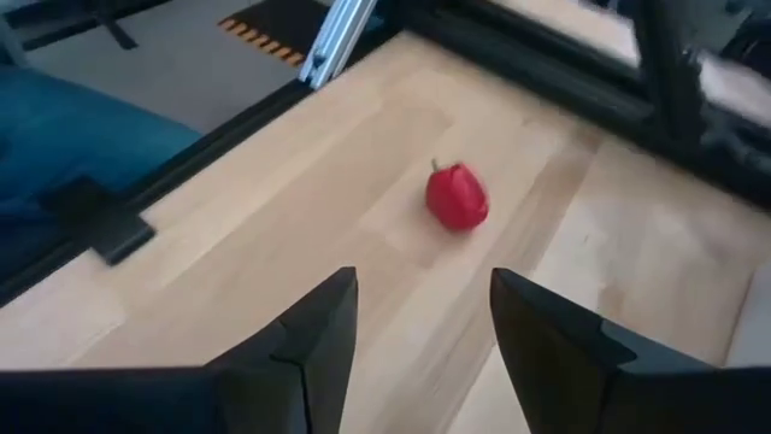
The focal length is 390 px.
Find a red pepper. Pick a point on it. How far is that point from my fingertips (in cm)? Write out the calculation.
Where the fingertips would meet: pixel (424, 286), depth ≈ 10.9 cm
Red pepper: pixel (455, 197), depth ≈ 19.7 cm
Ahead = object depth − fingertip depth = 19.7 − 10.9 = 8.8 cm
Right of the fingertips ≈ 2.4 cm
Down from the fingertips ≈ -3.0 cm
Distance = √(ahead² + right² + down²) = √(8.8² + 2.4² + (-3.0)²) = 9.6 cm
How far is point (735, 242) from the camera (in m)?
0.238
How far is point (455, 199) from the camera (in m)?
0.198
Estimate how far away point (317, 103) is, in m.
0.259
